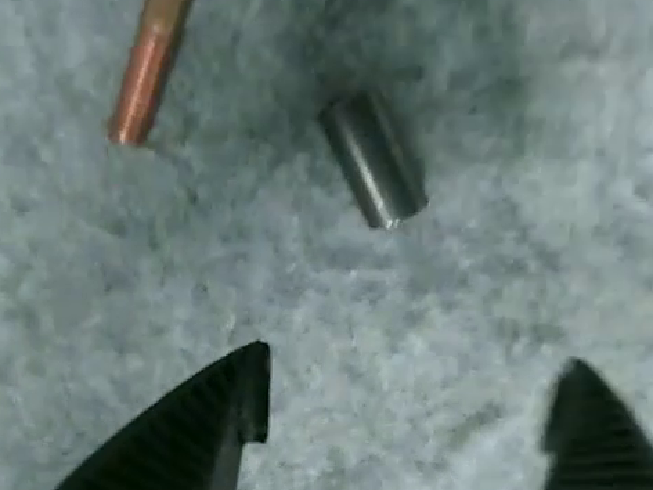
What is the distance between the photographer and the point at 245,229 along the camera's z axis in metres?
0.169

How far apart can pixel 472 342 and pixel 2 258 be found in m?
0.131

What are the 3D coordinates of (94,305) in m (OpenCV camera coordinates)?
(-0.062, 0.016, 0.166)

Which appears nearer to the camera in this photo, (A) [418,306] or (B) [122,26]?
(B) [122,26]

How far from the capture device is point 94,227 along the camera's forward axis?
163mm

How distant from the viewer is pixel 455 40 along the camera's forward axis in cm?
17.0

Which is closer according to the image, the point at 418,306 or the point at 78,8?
the point at 78,8

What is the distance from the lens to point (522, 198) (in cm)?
18.0

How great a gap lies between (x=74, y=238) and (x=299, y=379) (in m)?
0.072

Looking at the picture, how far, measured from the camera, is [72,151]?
0.524 feet

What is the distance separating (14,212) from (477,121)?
0.413 ft

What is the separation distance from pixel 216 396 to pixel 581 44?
0.139 meters

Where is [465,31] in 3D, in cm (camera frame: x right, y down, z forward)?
(3.8, -5.8, 17.0)

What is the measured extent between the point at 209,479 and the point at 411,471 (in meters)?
0.110

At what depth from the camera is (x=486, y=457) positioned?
0.620ft

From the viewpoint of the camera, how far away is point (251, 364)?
115 millimetres

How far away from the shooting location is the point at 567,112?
17.8 cm

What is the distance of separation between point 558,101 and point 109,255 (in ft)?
0.428

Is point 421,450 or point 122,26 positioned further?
point 421,450

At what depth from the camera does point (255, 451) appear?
0.583 ft

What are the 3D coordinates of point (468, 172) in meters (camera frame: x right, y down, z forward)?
(0.040, -0.020, 0.176)
